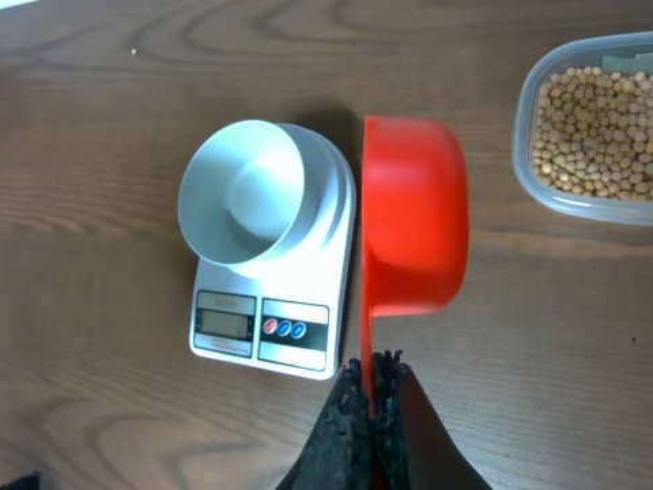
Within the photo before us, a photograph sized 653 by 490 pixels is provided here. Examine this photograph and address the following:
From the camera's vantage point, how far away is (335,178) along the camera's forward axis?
1.223ft

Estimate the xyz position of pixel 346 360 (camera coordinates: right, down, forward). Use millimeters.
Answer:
(18, 98, 376)

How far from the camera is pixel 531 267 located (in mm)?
327

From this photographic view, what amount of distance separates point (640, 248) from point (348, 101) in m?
0.278

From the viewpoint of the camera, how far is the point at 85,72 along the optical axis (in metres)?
0.614

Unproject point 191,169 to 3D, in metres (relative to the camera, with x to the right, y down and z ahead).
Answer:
(-0.113, -0.064, 0.381)

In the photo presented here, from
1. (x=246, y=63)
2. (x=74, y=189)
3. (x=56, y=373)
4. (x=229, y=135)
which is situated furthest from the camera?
(x=74, y=189)

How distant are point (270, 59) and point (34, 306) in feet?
1.346

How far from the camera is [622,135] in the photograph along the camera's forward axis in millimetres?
268

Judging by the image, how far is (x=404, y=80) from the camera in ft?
1.323

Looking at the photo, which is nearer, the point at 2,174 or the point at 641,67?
the point at 641,67

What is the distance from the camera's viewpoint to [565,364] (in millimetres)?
305

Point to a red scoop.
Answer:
(415,219)

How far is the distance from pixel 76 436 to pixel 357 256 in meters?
0.367

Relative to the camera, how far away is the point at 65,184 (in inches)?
23.02

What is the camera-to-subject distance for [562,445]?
0.296 meters

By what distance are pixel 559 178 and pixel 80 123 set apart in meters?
0.581

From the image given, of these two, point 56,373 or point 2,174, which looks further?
point 2,174
